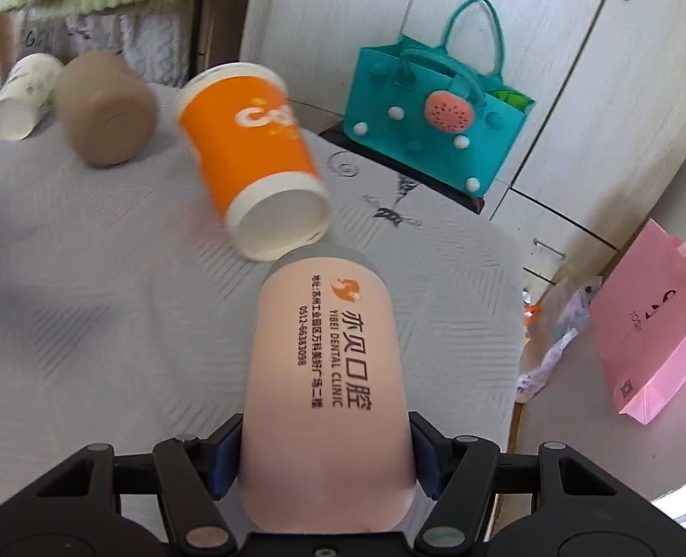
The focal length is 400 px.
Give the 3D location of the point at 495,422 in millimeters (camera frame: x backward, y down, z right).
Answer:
(-205, 79, 87)

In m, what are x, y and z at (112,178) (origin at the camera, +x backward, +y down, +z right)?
(-0.261, -0.081, -0.171)

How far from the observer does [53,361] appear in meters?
0.157

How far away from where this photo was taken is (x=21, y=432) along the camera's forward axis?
0.419 feet

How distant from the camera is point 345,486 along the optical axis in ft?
0.303

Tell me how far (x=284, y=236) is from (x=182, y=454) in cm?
16.3

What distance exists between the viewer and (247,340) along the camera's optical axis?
19.9 cm

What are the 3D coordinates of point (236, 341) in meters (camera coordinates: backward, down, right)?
(-0.196, 0.031, -0.054)

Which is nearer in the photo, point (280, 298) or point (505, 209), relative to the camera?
point (280, 298)

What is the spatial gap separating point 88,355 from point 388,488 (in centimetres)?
15.5

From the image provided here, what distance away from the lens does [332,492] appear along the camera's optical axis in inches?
3.61

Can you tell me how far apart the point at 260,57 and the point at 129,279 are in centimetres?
82.4

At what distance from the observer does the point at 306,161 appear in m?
0.223

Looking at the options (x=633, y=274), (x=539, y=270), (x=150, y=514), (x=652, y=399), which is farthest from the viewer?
(x=539, y=270)

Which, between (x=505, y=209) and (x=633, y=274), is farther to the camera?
(x=505, y=209)

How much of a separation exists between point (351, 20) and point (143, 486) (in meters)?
0.895

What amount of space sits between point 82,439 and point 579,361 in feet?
3.037

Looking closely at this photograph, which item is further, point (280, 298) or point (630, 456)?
point (630, 456)

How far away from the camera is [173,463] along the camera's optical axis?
0.076m

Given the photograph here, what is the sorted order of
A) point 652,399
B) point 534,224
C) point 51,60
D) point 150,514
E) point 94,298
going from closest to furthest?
point 150,514 → point 94,298 → point 51,60 → point 652,399 → point 534,224

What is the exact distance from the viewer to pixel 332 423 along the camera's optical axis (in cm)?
10.3

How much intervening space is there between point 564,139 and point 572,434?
0.631m

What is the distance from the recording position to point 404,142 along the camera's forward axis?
27.30 inches
